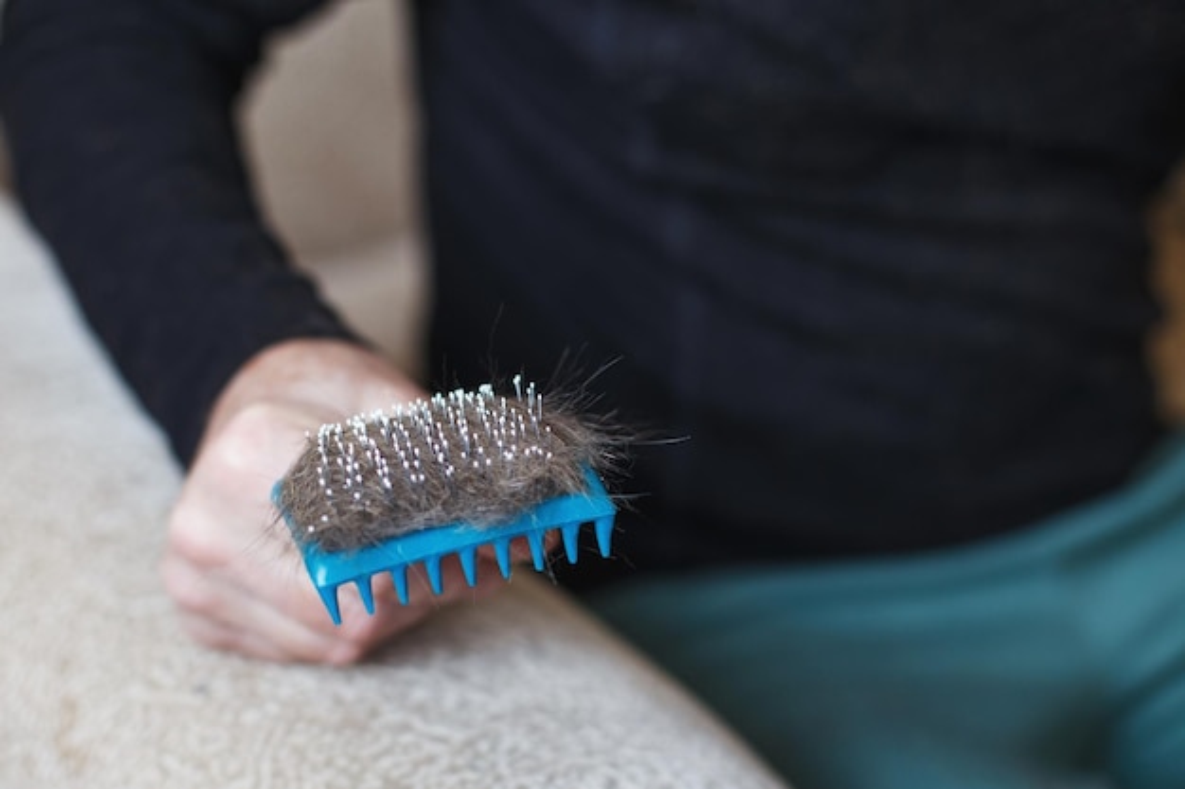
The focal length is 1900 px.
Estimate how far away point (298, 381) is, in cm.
65.6
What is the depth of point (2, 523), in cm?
71.7
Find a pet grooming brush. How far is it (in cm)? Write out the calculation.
Location: (443, 487)
Endpoints: (284, 521), (606, 456)
Size in pixels = √((606 - 284)² + (521 - 456)²) = 328 px
Actual size ≈ 9.5 cm
Distance from the camera = focal length × actual size / size in pixels = 1900 × 9.5 / 328 = 55.0 cm
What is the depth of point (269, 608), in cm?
64.4
